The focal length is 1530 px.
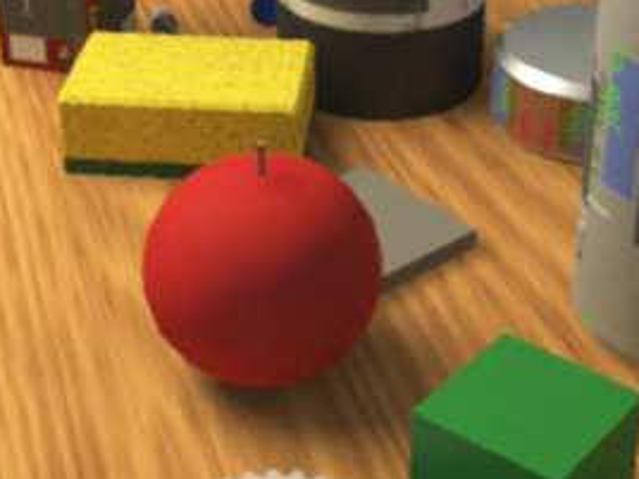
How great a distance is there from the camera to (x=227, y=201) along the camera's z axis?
0.440 m

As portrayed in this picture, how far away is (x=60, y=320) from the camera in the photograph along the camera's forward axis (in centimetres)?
50.2

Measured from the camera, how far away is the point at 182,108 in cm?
56.0

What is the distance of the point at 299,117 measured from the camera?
1.835ft

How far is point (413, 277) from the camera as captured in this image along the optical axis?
1.713 ft

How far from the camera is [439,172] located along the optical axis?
582 millimetres

